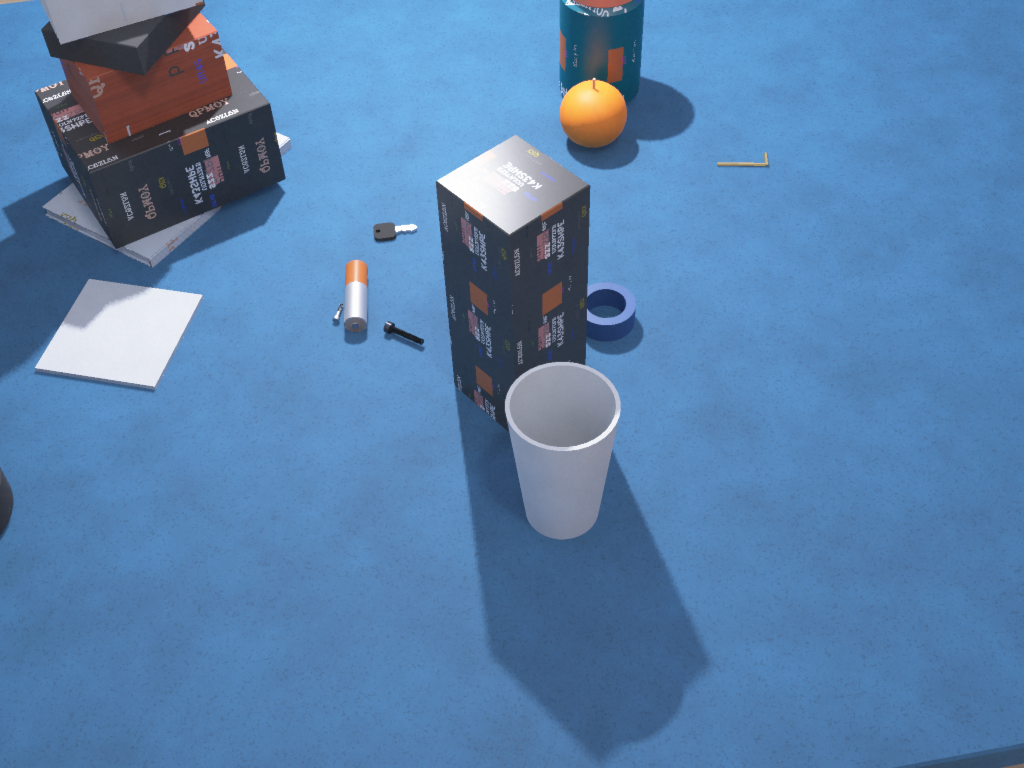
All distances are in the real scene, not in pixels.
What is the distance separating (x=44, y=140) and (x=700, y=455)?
68.7 cm

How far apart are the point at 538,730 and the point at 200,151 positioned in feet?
1.828

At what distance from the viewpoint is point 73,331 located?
1.022m

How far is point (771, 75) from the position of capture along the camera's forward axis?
122.5cm

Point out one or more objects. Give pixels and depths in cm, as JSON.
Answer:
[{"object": "battery", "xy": [356, 296], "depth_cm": 102.0}, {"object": "key", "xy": [390, 231], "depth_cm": 109.0}]

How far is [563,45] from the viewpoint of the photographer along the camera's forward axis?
45.72 inches

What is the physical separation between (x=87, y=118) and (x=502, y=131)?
1.194 feet

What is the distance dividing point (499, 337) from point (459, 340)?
0.198ft

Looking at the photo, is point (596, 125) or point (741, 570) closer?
point (741, 570)

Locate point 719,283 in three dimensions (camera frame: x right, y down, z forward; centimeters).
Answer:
(17.0, -8.2, 104.4)

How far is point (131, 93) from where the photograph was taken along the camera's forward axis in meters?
1.015

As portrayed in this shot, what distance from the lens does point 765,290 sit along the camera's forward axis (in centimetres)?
103.8

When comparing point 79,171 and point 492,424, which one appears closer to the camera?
point 492,424

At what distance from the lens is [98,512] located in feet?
2.989

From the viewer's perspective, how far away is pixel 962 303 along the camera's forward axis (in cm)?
102.2

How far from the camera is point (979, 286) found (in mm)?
1034

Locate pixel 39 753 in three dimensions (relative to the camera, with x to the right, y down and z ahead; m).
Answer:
(-0.293, 0.229, 0.793)
